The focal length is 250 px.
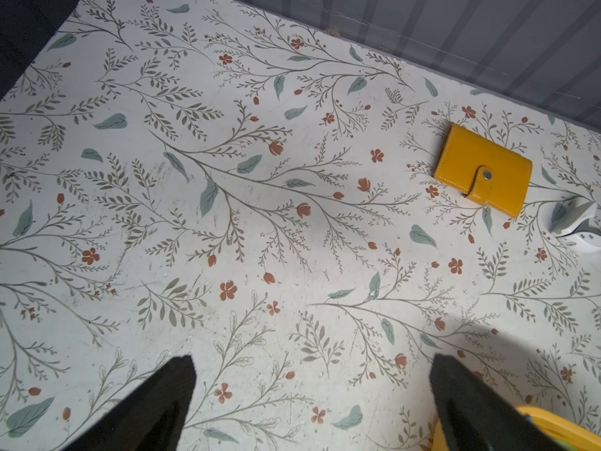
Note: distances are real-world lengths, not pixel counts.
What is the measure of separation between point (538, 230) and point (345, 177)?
0.23m

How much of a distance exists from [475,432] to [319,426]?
0.589 ft

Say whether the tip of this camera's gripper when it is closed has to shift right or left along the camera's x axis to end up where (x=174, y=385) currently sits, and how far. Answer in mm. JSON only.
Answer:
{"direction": "left", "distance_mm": 46}

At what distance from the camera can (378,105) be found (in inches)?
12.27

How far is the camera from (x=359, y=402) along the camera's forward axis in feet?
0.73

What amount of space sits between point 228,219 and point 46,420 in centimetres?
20.1

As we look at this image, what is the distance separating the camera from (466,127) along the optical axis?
1.032 feet

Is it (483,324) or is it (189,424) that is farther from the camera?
(483,324)

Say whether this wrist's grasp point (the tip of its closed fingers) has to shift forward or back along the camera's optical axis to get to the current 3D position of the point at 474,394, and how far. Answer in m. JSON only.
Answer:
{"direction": "back", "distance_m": 0.024}

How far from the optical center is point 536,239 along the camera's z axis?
0.922 feet

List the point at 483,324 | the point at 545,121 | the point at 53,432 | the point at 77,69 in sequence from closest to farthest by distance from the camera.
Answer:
the point at 53,432 < the point at 483,324 < the point at 77,69 < the point at 545,121

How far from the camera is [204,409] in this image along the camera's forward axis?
0.702 ft

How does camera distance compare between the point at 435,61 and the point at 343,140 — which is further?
the point at 435,61

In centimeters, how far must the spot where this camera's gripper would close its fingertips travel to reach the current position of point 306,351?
14.8

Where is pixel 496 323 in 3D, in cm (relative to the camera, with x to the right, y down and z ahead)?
(20.1, 9.4, 25.2)

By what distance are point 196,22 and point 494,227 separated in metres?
0.43

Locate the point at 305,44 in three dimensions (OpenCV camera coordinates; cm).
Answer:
(0.7, -21.9, 32.7)

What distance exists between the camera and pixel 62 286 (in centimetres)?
23.0

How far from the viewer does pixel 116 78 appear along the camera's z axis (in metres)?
0.29

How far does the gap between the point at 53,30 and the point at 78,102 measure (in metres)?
0.17

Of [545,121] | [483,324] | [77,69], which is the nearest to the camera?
[483,324]

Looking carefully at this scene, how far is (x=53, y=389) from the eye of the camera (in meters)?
0.21

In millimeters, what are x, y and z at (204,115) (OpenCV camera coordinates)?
(-107, -115, 287)

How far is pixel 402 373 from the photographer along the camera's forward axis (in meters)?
0.23

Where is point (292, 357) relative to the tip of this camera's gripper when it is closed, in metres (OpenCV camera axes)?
(-0.010, 0.061, 0.134)

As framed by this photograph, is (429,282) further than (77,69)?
No

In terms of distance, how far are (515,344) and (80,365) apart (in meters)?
0.40
